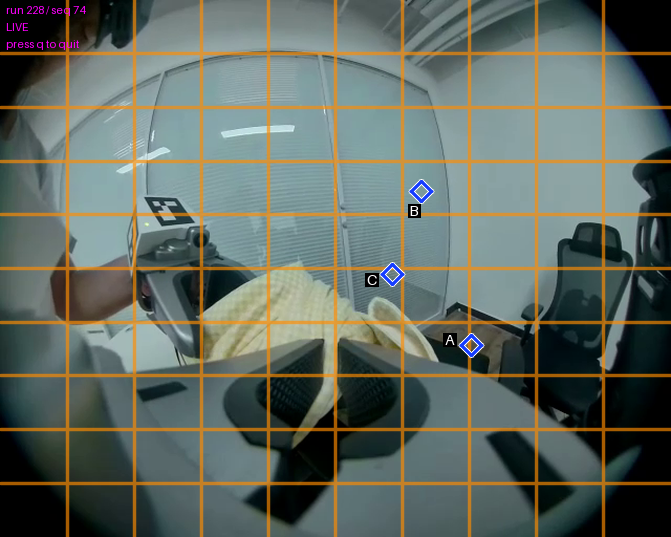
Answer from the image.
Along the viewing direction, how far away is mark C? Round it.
It's roughly 45 inches from the lens.

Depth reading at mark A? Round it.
The camera is 42 inches from mark A.

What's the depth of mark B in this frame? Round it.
It's 43 inches away.

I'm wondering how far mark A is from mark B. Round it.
Around 56 inches.

